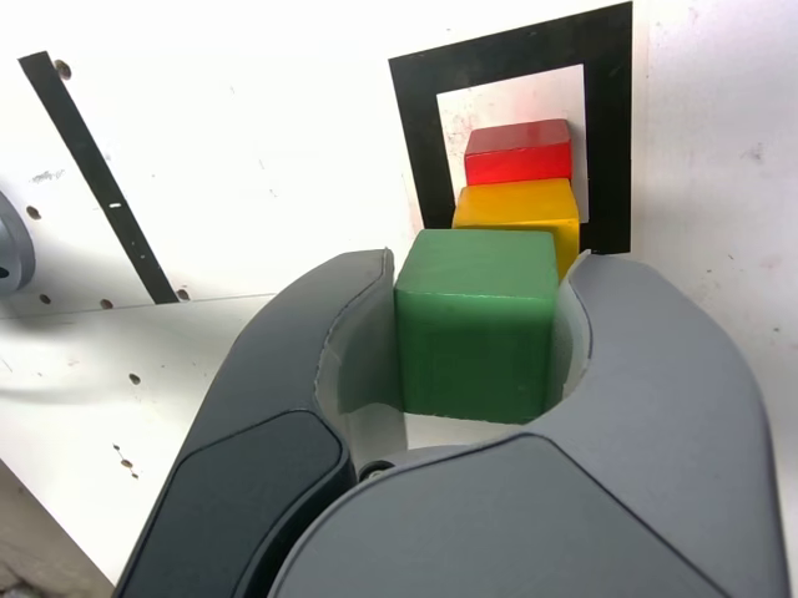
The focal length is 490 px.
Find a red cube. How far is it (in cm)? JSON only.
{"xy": [519, 151], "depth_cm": 18.1}
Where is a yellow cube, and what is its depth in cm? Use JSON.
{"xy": [521, 213], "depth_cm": 16.1}
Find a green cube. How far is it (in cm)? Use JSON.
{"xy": [476, 324], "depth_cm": 11.5}
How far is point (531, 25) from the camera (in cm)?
19.3
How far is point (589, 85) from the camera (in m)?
0.200
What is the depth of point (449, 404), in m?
0.127
